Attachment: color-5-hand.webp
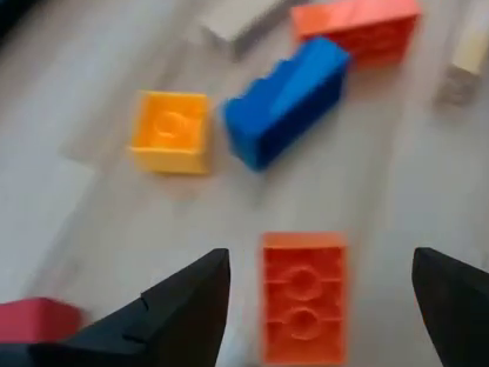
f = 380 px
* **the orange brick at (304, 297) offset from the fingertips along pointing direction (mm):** 22
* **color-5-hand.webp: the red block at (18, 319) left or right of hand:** left
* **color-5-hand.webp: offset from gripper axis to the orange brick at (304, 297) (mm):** left by 3, down by 25
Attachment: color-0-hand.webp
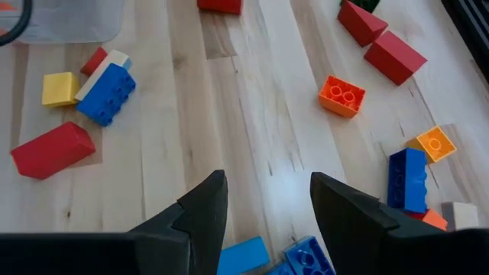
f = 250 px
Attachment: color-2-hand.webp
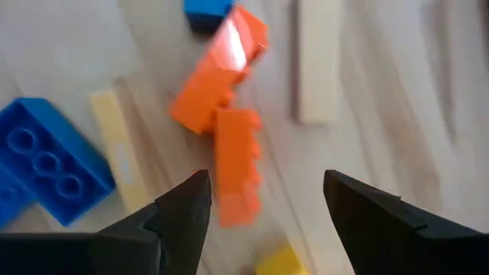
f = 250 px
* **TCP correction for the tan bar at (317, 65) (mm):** right by 31, up by 44
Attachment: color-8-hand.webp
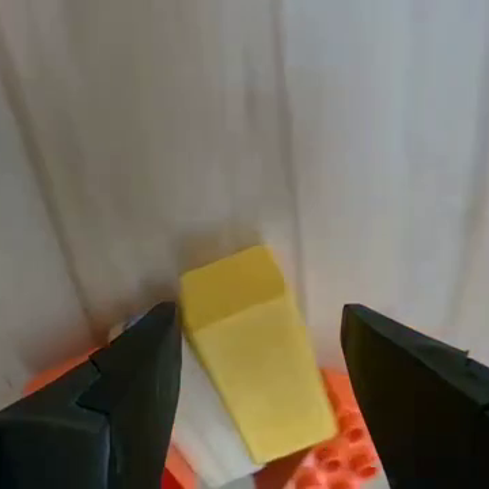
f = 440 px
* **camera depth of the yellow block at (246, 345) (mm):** 125
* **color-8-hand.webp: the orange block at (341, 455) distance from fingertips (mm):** 90
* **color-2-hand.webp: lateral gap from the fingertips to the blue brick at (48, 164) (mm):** left by 119
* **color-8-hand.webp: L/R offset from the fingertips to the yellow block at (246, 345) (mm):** left by 5
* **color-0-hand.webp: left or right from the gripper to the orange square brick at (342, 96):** right
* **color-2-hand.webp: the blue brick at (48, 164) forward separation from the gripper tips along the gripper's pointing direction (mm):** 24
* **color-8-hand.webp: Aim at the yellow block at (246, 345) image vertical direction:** down
